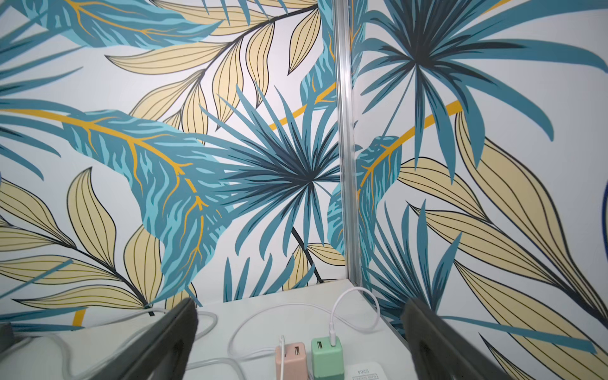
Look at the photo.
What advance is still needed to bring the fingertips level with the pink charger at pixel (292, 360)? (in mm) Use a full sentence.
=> In the gripper's forward direction, the gap from the tips to the pink charger at pixel (292, 360) measures 89 millimetres.
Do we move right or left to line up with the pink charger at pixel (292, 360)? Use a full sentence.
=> Horizontally, the pink charger at pixel (292, 360) is offset from the gripper to the left.
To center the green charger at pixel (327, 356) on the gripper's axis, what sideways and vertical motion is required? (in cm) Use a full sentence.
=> To line the gripper up with the green charger at pixel (327, 356) in its own frame, it should move 3.6 centimetres to the right and 22.4 centimetres down.
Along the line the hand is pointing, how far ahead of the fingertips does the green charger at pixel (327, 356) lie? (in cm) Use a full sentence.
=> The approach-axis offset between the TCP and the green charger at pixel (327, 356) is 9.6 centimetres.
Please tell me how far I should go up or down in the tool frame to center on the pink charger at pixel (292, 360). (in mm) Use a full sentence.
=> The up/down move of the end effector in its own frame that lines it up with the pink charger at pixel (292, 360) is 220 millimetres down.
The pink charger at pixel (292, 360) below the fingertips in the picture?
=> Yes.
